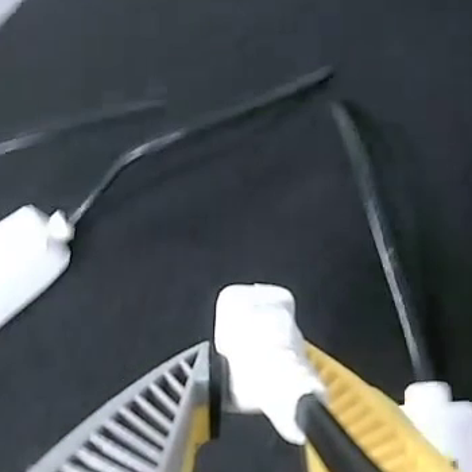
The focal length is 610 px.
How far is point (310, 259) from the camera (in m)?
0.216
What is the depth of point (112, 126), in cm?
29.6
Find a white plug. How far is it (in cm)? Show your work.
Location: (258, 325)
Endpoints: (229, 373), (307, 355)
Size in pixels = √((307 - 229)² + (373 - 355)²) = 80 px
Actual size ≈ 1.6 cm
Depth = focal length × actual size / size in pixels = 610 × 1.6 / 80 = 12.2 cm
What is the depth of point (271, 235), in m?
0.227
